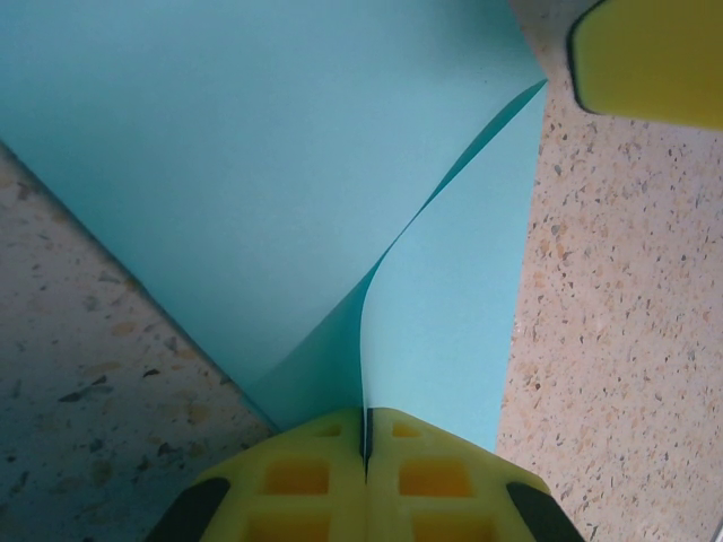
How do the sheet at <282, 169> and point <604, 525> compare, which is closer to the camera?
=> sheet at <282, 169>
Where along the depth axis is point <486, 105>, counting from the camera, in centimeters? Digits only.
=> 10.1
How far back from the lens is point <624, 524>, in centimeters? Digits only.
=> 16.4
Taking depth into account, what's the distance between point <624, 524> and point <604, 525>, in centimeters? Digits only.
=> 1.4
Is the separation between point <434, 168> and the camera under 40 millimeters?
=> Nope.
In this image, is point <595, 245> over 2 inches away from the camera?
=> Yep.
